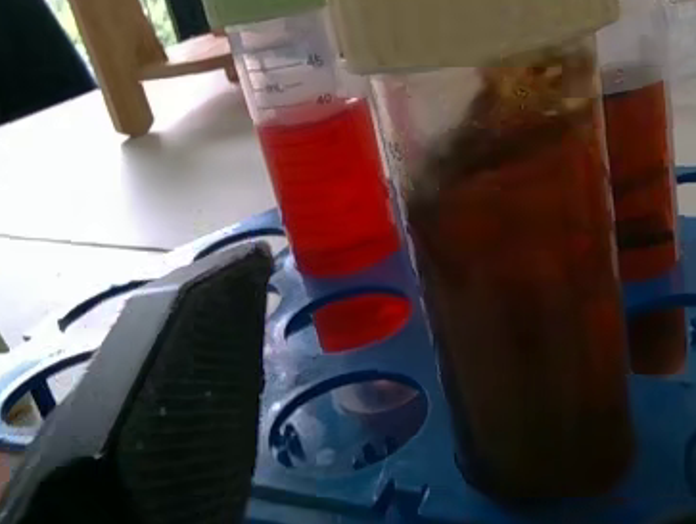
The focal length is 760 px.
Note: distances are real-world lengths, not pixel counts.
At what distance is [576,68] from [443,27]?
0.017 meters

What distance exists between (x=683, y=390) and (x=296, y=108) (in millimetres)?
111

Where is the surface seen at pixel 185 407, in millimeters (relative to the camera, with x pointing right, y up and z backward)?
(-15, -14, -75)

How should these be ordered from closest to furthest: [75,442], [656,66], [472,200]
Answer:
[75,442] → [472,200] → [656,66]

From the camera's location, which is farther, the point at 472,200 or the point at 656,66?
the point at 656,66

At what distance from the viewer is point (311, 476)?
127 mm

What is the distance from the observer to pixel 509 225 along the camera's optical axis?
0.090 metres

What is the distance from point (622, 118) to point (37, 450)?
4.80 inches

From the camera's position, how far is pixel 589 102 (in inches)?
3.52

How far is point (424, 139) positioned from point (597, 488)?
2.12 inches

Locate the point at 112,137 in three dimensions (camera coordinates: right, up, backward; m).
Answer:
(-0.175, 0.094, -0.583)

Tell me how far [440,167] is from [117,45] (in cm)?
54.1

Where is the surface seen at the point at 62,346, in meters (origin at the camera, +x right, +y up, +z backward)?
(-0.069, -0.020, -0.193)

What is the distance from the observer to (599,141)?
93mm

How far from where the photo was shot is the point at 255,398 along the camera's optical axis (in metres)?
0.097

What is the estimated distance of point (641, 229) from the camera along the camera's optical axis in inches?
6.05

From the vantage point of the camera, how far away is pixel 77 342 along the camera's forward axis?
0.638 feet

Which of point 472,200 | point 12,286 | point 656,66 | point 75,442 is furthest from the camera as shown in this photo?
point 12,286

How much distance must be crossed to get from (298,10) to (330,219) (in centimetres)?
5.2

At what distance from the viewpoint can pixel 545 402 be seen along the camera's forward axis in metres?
0.098

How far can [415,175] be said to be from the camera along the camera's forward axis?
9.4 centimetres

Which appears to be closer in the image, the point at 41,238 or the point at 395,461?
the point at 395,461
